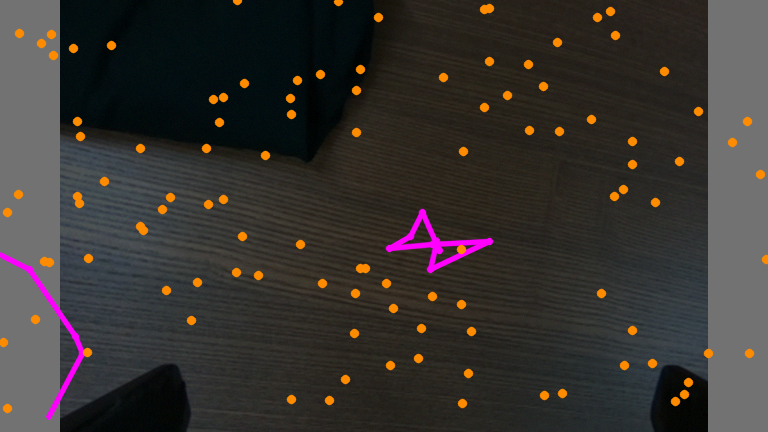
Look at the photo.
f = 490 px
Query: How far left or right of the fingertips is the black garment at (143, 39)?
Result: Roughly 10.9 cm left for the black garment at (143, 39).
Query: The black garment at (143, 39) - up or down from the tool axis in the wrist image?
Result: Up.
